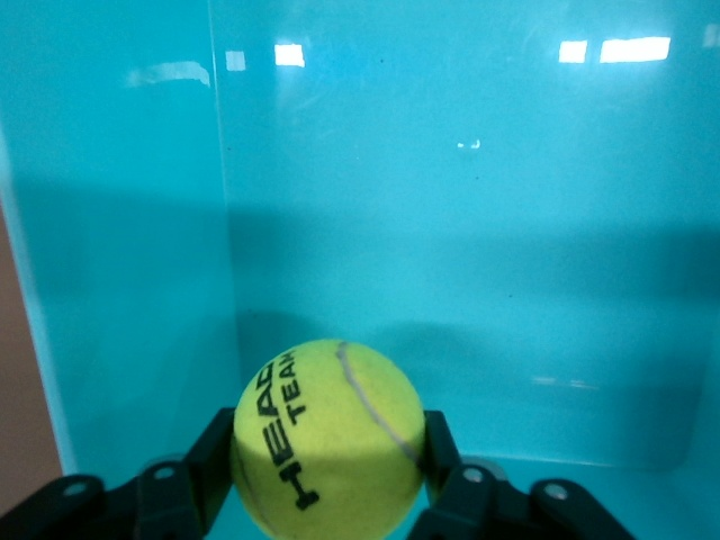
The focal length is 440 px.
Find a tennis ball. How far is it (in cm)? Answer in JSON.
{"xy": [326, 452], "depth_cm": 12.2}
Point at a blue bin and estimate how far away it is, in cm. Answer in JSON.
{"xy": [466, 188], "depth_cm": 19.3}
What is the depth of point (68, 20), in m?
0.119
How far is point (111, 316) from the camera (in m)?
0.141
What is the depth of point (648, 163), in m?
0.180
